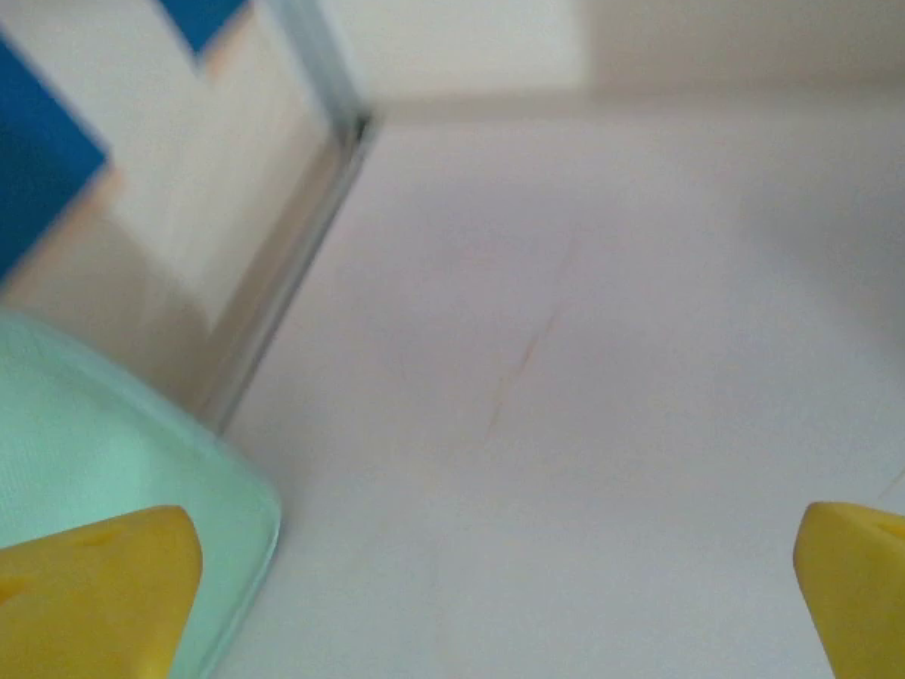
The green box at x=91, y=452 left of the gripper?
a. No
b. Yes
b
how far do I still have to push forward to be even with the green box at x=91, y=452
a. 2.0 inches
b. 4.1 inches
b
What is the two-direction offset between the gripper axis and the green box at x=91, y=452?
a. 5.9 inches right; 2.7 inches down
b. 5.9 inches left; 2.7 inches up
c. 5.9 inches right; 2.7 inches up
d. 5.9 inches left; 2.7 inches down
d
